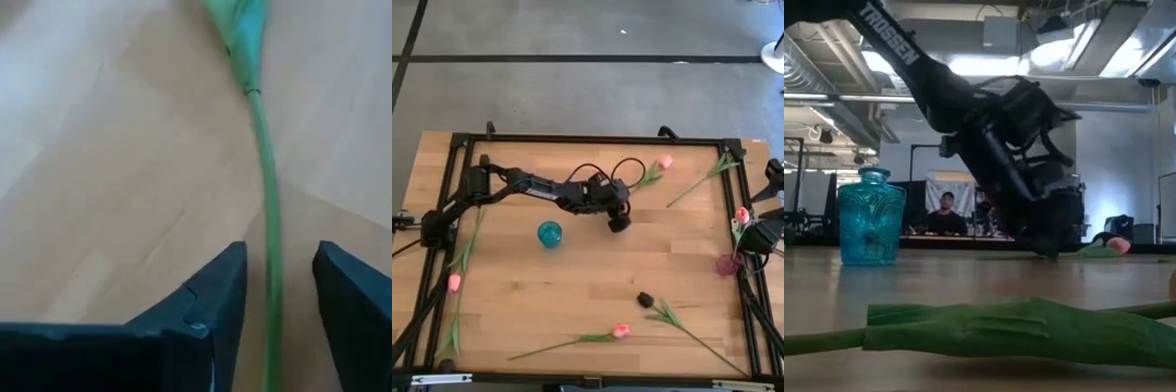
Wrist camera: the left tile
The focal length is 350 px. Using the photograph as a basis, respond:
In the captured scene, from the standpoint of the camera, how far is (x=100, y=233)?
136 mm

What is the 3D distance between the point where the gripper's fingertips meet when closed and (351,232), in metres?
0.027

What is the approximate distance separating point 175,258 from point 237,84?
7.3 cm

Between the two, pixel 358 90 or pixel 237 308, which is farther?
pixel 358 90

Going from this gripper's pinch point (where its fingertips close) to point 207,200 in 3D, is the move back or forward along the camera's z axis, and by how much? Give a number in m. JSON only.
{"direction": "forward", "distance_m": 0.022}

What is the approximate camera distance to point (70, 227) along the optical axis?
141 mm

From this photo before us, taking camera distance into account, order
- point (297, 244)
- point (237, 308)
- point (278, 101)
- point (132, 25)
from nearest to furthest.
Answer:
point (237, 308) < point (297, 244) < point (278, 101) < point (132, 25)

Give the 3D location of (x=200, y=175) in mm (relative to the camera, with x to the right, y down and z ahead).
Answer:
(2, -8, 133)

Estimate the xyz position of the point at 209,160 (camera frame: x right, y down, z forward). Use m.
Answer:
(0.006, -0.013, 0.134)

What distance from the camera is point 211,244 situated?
12.1 cm

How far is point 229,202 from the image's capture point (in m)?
0.125

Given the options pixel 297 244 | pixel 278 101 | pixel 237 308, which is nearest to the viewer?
pixel 237 308

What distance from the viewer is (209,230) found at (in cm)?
12.4

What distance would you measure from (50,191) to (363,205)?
120mm

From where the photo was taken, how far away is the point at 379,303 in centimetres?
6.3

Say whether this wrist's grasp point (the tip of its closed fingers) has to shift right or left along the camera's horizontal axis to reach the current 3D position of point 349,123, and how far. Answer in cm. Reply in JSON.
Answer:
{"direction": "right", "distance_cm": 3.1}

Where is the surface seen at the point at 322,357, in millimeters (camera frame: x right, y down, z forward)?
(37, 47, 98)

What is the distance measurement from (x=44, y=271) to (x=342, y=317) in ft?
0.348

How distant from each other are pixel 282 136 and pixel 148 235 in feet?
0.200

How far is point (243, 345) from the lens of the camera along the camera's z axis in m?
0.105

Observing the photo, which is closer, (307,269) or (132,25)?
(307,269)

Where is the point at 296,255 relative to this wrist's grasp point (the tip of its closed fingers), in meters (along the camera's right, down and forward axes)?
(0.007, -0.001, 0.005)

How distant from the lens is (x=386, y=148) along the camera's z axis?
0.384 feet

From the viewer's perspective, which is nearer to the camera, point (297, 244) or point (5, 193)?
point (297, 244)

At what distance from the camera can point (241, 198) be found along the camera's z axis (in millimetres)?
124

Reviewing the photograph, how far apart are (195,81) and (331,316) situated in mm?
107

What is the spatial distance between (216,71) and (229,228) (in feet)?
0.224
